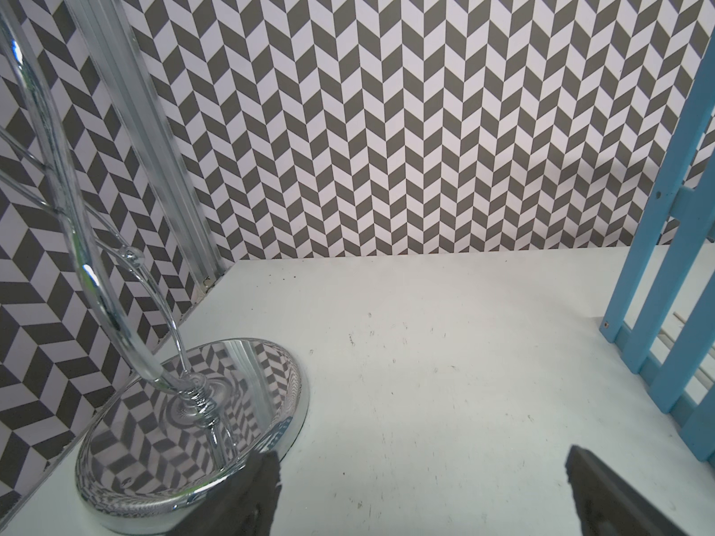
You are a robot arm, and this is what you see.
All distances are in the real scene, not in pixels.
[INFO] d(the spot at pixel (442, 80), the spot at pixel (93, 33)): 38.8 cm.
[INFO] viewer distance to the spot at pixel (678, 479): 16.3 cm.
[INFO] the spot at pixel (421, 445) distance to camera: 21.6 cm.
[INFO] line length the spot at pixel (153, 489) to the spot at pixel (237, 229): 35.6 cm.
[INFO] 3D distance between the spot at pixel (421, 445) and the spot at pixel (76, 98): 47.5 cm.
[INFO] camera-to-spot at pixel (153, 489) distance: 21.3 cm.
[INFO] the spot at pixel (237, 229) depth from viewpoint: 51.0 cm.
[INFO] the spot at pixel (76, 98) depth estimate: 37.8 cm.
